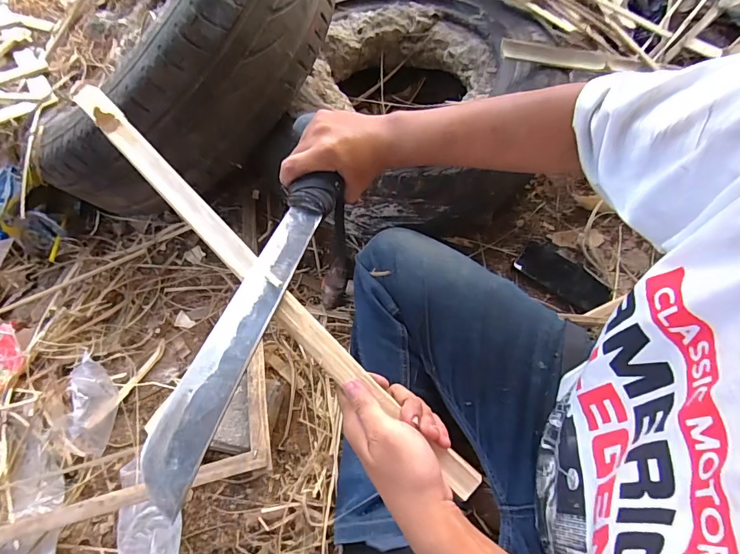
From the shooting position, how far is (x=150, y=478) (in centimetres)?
28.3

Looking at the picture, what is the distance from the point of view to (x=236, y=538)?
21.40 inches

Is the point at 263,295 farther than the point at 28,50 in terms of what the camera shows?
No

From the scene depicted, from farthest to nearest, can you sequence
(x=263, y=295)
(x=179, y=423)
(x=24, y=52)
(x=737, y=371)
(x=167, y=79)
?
(x=24, y=52) > (x=167, y=79) > (x=263, y=295) > (x=179, y=423) > (x=737, y=371)

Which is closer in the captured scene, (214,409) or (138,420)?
(214,409)

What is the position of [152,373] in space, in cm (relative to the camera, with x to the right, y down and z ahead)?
(-33.0, 14.6, 64.2)

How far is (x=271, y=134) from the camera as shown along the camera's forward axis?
0.648m

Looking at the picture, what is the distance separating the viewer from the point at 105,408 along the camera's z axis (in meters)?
0.596

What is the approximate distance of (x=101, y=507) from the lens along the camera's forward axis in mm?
502

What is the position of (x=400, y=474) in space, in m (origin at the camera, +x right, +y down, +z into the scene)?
(0.022, 0.139, 0.298)

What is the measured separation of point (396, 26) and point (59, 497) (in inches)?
37.74

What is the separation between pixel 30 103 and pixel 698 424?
0.932m

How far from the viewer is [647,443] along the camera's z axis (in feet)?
0.926

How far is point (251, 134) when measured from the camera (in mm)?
621

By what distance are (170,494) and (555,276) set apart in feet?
2.242

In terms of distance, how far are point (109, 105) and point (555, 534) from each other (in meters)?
0.570

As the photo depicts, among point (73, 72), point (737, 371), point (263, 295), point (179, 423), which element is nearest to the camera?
point (737, 371)

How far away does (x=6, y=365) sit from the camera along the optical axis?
2.073ft

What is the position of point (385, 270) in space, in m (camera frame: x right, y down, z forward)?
(0.022, -0.009, 0.574)

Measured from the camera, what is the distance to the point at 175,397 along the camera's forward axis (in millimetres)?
309

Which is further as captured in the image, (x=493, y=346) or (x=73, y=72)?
(x=73, y=72)

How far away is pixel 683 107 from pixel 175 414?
0.433 m

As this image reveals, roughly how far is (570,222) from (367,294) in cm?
49.3
